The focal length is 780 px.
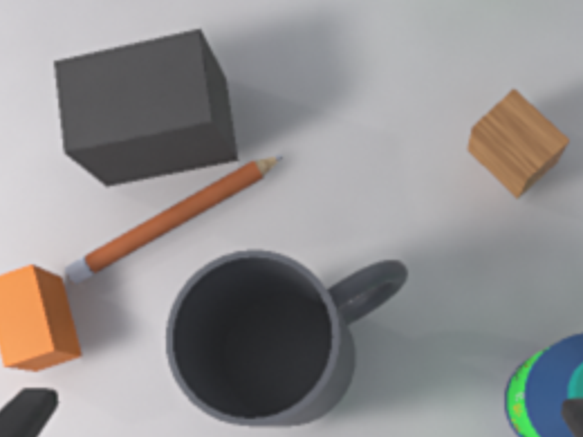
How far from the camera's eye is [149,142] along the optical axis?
401mm

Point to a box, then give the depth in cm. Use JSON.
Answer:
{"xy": [146, 108], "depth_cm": 39.6}

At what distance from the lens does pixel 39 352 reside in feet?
1.294

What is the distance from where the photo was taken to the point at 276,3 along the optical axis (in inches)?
18.34

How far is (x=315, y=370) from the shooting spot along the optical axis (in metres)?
0.403

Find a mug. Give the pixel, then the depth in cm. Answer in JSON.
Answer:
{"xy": [270, 337], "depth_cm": 41.1}

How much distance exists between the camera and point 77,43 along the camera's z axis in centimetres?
47.9

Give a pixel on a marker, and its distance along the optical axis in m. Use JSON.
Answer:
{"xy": [169, 218], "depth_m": 0.430}

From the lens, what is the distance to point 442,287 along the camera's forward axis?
409 mm

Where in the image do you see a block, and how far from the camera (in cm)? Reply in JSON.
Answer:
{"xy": [516, 144], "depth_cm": 39.0}

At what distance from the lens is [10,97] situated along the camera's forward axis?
0.476 meters

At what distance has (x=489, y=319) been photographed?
40.1 centimetres
